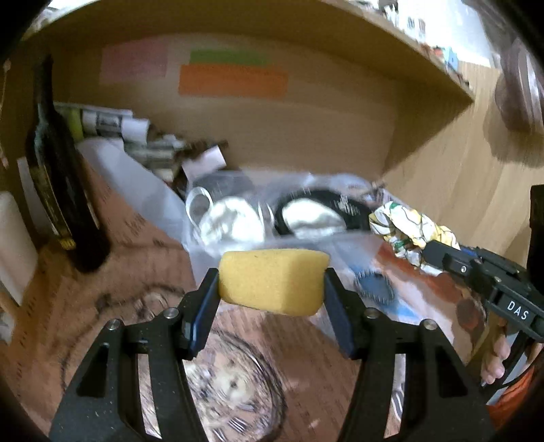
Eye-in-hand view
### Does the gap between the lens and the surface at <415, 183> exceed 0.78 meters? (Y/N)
N.

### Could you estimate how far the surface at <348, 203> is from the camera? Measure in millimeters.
The camera is 240 millimeters from the surface at <348, 203>.

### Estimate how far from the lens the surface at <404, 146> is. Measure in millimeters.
The camera is 433 millimeters from the surface at <404, 146>.

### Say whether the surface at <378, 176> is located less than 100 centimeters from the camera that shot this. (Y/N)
Y.

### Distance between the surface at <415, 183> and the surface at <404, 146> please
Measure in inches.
Somewhere around 4.1 inches.

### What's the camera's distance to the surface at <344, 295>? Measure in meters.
0.088 meters from the camera.

